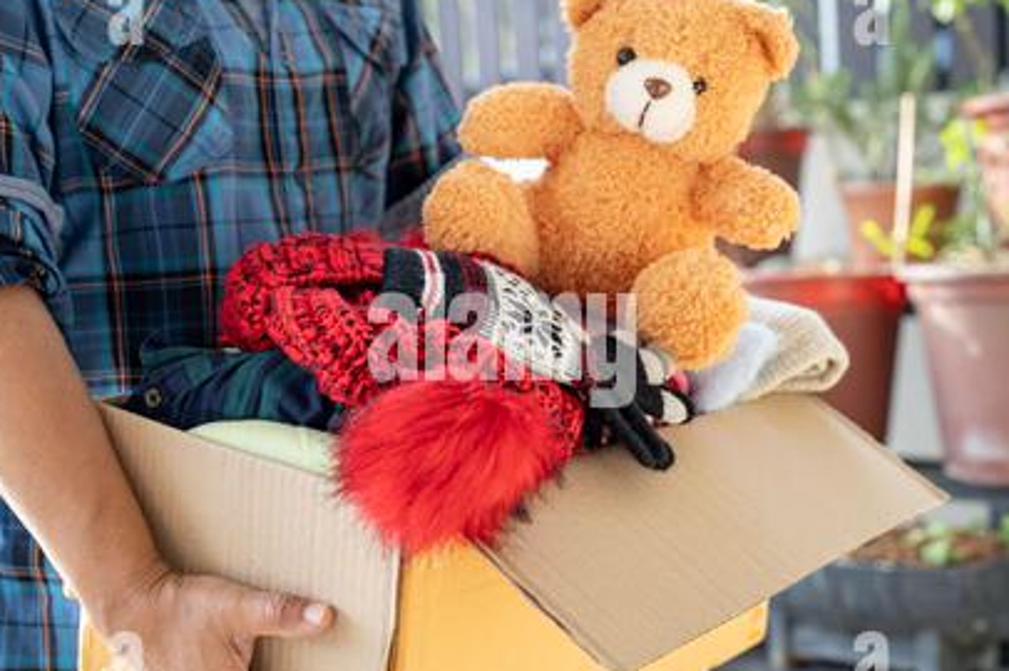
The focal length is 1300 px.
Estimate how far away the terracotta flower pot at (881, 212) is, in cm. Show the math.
Edge pixels: (840, 199), (959, 199)
Real size ≈ 18.5 cm
Size in pixels = 959 - 840 = 119 px
Depth = focal length × real size / size in pixels = 1300 × 18.5 / 119 = 202.1 cm
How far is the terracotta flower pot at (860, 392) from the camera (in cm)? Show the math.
Edge pixels: (765, 272), (883, 440)
Real size ≈ 26.7 cm
Size in pixels = √((883 - 765)² + (440 - 272)²) = 205 px
Depth = focal length × real size / size in pixels = 1300 × 26.7 / 205 = 169.3 cm
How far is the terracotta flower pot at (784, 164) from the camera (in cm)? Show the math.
Edge pixels: (775, 126), (753, 267)
Real size ≈ 22.2 cm
Size in pixels = √((775 - 753)² + (267 - 126)²) = 143 px
Depth = focal length × real size / size in pixels = 1300 × 22.2 / 143 = 201.8 cm
